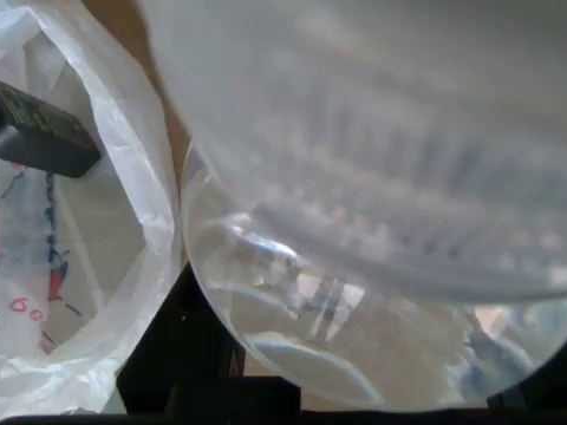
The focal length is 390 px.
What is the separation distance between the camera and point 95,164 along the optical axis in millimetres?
410

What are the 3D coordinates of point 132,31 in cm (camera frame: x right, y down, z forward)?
(-15.1, -18.4, 40.1)

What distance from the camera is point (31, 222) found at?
395 millimetres

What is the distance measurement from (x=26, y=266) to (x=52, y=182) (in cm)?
8.6

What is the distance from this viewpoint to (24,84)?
0.387 metres

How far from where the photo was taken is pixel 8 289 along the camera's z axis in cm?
37.0

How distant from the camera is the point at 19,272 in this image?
0.379 m

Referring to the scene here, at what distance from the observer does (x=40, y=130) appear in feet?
1.057

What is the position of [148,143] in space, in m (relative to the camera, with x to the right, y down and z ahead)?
(-0.116, -0.060, 0.344)

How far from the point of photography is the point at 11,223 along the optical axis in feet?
1.275

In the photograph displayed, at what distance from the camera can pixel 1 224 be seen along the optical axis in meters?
0.386

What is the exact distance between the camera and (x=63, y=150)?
35.5 centimetres

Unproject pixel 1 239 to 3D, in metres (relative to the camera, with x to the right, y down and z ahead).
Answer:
(-0.264, 0.025, 0.384)
